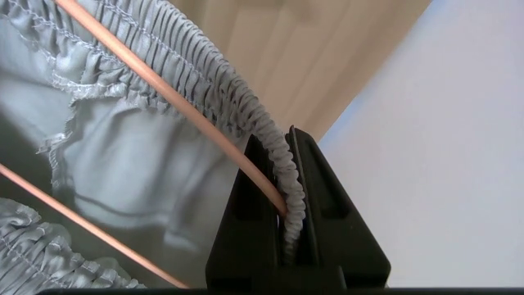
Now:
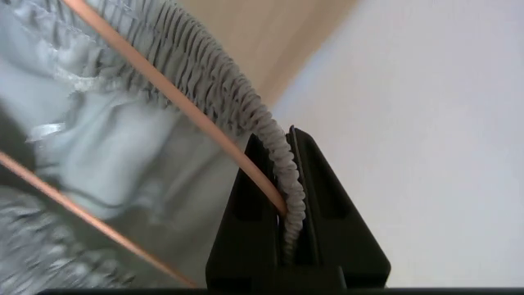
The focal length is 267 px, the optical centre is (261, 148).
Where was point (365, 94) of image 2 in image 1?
[404, 142]
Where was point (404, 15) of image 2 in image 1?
[440, 67]
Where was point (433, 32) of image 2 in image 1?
[471, 80]
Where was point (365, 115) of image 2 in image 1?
[406, 164]
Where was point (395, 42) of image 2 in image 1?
[432, 91]
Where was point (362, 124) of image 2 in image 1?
[403, 173]
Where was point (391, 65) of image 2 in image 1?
[430, 113]
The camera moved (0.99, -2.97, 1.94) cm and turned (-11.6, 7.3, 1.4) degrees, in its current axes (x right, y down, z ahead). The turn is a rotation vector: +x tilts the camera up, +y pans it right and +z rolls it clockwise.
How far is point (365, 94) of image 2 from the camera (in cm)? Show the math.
Same point in image 1: (404, 142)
Lens distortion: small
With the camera's turn undone = (404, 142) rotated by (11.6, -7.3, -1.4) degrees = (365, 86)
Shift in y = 86 - 94 = -8 px, too small to triangulate
Depth by eye: about 82.7 cm
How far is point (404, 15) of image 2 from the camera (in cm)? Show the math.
Same point in image 1: (440, 67)
Lens distortion: small
With the camera's turn undone = (440, 67) rotated by (11.6, -7.3, -1.4) degrees = (404, 8)
Shift in y = 8 - 15 = -7 px, too small to triangulate
Depth by eye: about 69.6 cm
